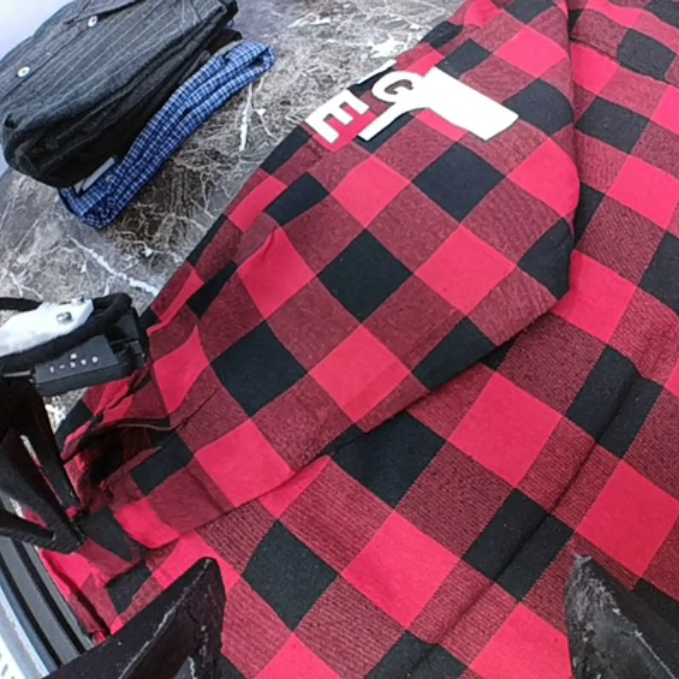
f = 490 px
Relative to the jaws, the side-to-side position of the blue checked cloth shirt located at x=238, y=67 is 5.2 inches left.
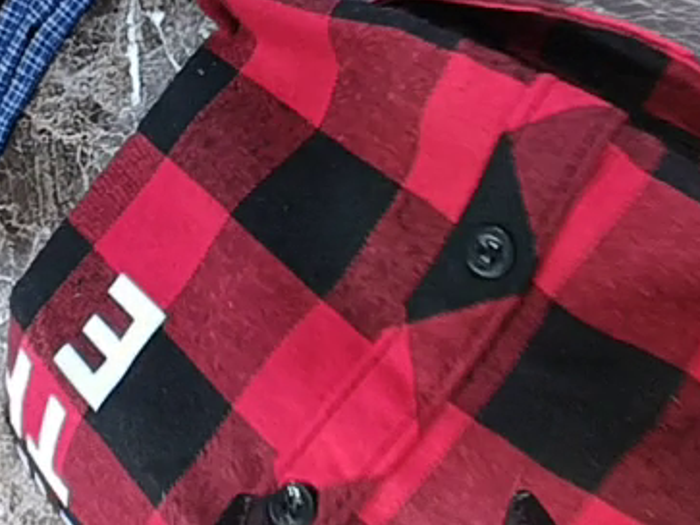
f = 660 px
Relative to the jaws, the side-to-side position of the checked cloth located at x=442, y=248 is 0.6 inches right.
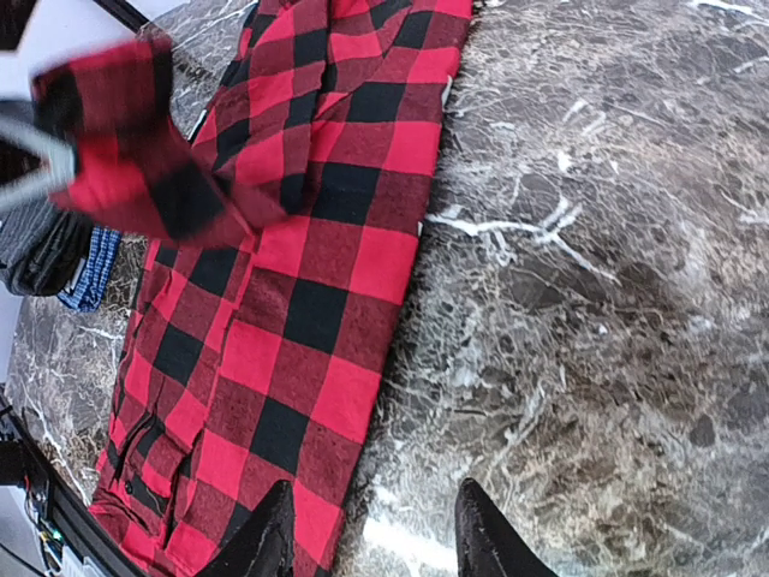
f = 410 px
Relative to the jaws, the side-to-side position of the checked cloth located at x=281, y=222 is 2.4 inches left.
